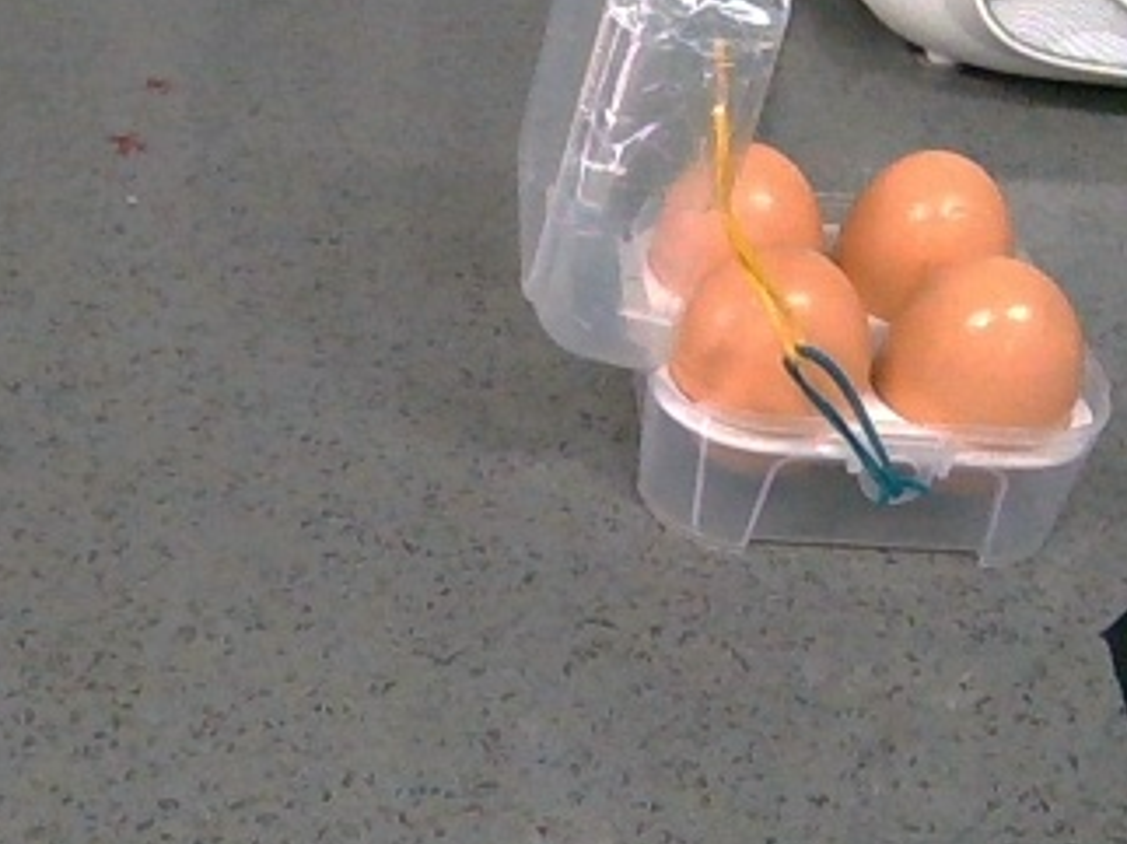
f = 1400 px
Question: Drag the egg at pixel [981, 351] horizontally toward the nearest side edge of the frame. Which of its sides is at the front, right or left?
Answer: Right

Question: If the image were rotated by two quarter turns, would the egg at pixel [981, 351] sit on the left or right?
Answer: Left

